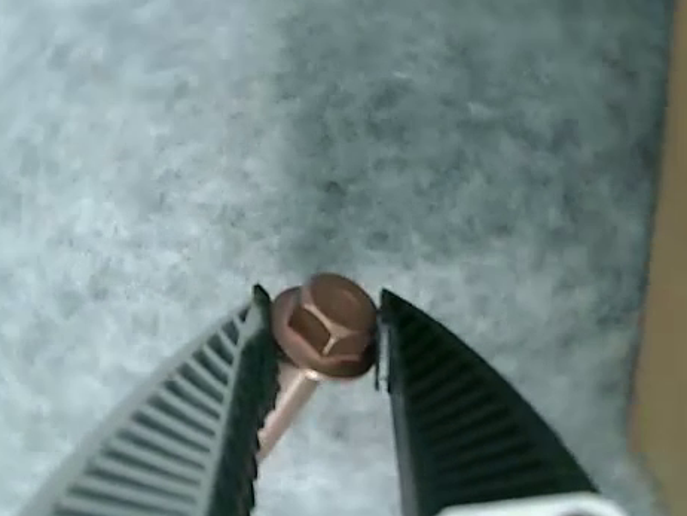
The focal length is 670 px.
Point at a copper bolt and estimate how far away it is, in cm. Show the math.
Position in the image: (323, 318)
Endpoints: (280, 364), (364, 373)
Size in pixels = sqrt((364 - 280)**2 + (373 - 364)**2) = 84 px
True size ~ 1.4 cm
Distance = focal length * true size / size in pixels = 670 * 1.4 / 84 = 11.2 cm
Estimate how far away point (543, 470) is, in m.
0.085
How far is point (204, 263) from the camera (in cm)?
14.0
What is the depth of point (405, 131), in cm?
13.0
